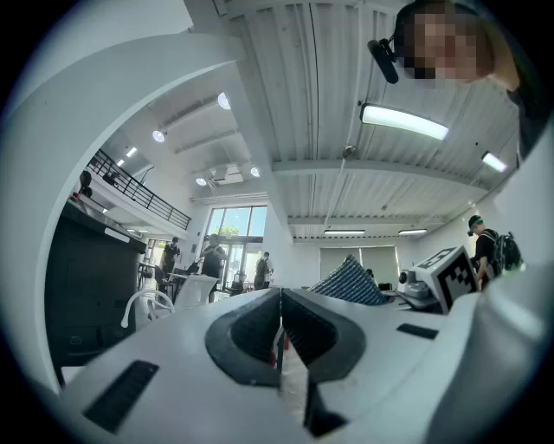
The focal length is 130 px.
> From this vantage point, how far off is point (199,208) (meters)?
approx. 6.98 meters
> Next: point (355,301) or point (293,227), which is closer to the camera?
point (355,301)
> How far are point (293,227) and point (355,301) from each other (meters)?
approx. 4.45 meters
